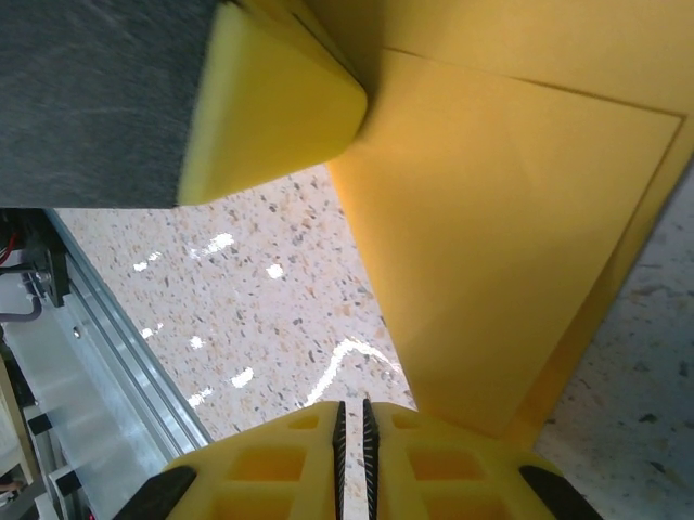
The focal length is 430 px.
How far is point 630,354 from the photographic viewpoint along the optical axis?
7.0 centimetres

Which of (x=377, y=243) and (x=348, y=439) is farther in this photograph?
(x=348, y=439)

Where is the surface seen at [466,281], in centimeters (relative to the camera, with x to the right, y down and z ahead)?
(2.4, 0.3, 8.6)

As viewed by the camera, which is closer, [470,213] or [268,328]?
[470,213]

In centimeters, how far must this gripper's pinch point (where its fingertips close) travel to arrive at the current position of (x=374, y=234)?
4.2

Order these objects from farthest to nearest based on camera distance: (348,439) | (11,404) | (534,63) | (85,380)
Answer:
(11,404)
(85,380)
(348,439)
(534,63)

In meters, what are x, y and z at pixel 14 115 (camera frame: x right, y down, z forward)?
(-0.048, -0.022, 0.061)

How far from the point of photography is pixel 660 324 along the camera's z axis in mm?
66

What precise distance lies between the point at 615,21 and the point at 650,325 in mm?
46

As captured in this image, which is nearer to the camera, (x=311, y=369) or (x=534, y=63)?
(x=534, y=63)

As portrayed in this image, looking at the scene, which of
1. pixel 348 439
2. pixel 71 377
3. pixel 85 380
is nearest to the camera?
pixel 348 439

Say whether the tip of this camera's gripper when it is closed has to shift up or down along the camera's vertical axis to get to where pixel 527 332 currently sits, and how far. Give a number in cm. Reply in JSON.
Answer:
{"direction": "up", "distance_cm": 2.2}

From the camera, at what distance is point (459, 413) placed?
0.310 ft

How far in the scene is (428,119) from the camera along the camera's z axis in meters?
0.08

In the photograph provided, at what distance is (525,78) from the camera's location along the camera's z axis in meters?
0.07

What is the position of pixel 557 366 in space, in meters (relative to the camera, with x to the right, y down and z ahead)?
(0.039, 0.019, 0.078)

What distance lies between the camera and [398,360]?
10.8 cm

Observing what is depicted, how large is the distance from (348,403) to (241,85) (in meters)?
0.10

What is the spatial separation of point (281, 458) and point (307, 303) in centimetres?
6.1

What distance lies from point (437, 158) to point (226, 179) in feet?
0.13

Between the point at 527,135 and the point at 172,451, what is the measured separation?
276 mm

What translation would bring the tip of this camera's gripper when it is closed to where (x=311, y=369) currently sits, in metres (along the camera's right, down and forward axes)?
(-0.013, -0.001, 0.042)

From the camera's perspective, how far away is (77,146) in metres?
0.07

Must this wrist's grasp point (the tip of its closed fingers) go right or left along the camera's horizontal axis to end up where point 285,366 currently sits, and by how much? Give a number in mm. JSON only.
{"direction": "left", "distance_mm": 23}

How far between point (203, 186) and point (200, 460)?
0.145 feet

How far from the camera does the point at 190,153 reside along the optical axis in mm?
68

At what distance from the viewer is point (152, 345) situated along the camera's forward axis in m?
0.23
